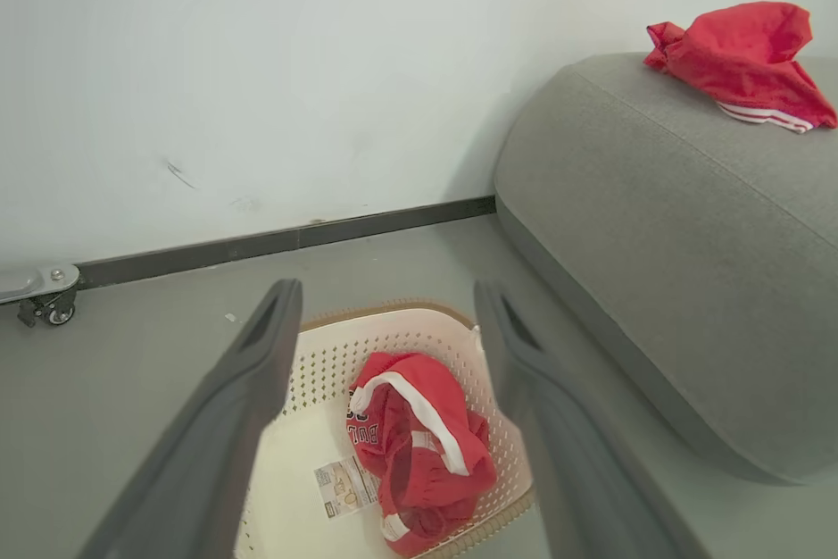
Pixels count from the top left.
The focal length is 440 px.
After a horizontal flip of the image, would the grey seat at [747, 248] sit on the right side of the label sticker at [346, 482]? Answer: No
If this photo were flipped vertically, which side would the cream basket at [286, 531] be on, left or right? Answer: Left
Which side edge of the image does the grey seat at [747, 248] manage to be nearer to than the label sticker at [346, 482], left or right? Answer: Right
